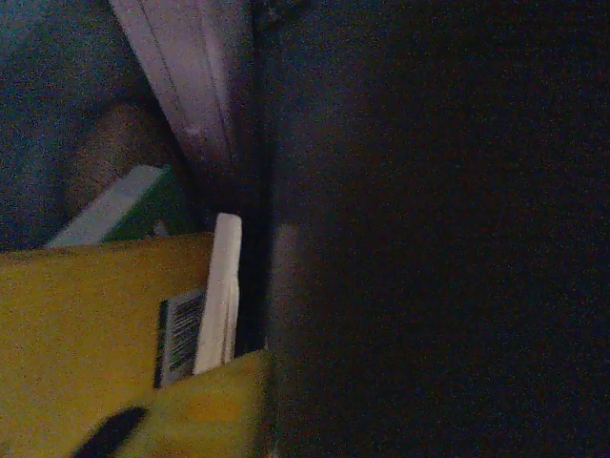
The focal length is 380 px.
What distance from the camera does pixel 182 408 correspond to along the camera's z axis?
0.215ft

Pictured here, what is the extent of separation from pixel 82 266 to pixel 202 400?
42mm

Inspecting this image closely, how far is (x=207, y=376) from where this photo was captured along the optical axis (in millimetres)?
75

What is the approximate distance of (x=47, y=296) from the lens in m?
0.078

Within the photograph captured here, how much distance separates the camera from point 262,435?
0.197 ft

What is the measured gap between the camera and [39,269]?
7.6 cm

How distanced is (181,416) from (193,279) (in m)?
0.072

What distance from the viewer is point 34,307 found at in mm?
76

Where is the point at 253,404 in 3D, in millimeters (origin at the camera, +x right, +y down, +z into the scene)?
(-8, 30, 66)

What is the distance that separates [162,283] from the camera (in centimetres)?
11.5

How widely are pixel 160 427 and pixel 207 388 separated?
14 mm

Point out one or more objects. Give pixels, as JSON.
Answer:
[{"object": "yellow-orange book", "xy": [87, 325]}, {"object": "green book", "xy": [144, 204]}]

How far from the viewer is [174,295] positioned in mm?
122

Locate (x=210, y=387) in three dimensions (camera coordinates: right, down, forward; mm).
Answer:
(-17, 30, 72)
